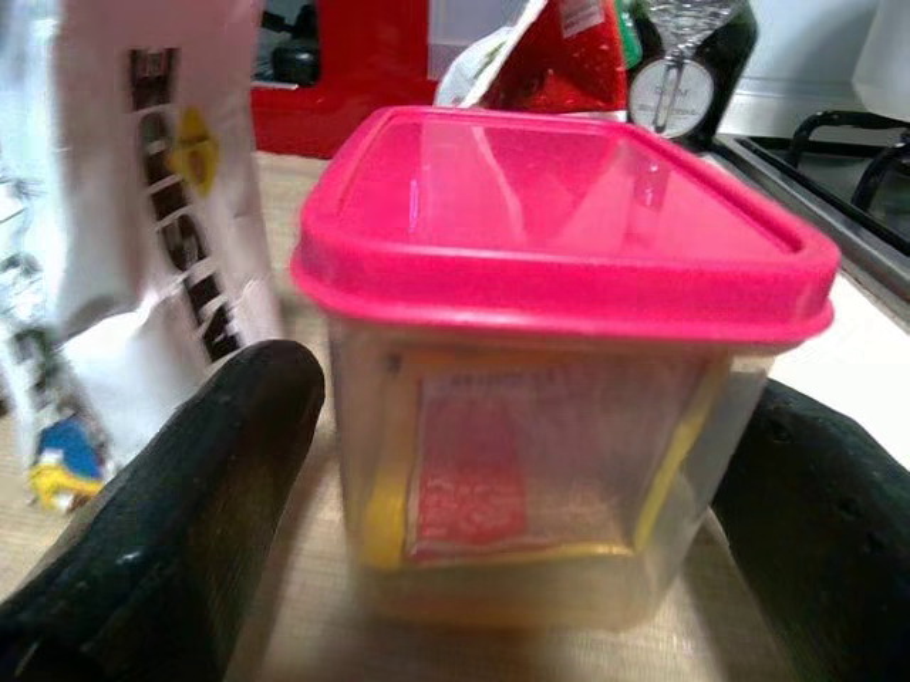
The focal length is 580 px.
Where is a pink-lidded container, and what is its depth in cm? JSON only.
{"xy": [562, 357], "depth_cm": 6.4}
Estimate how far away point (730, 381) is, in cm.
6.7
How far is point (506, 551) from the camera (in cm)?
8.5
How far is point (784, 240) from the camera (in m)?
0.07
